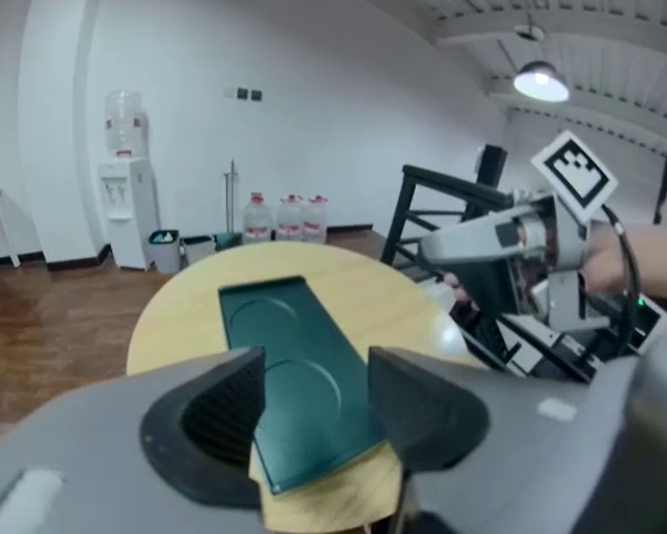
Estimate, in the real 3D scene, the distance from the box located at <273, 322> to the counter located at <386, 295>. Report lengths in metres. Number only. 0.29
How much distance separates the camera from the box located at <273, 322>? Report lengths in metres. Number only. 0.25
Which object lies further away from the lens, pixel <316, 218> or the counter located at <386, 295>? pixel <316, 218>
Distance of pixel <195, 274> from the lens? Report lengths in metres. Number only. 0.39
hey which is further back, pixel <419, 172> or pixel <299, 138> pixel <299, 138>
What is the depth value of pixel <306, 155>? Report lengths in metres. Number only. 1.77
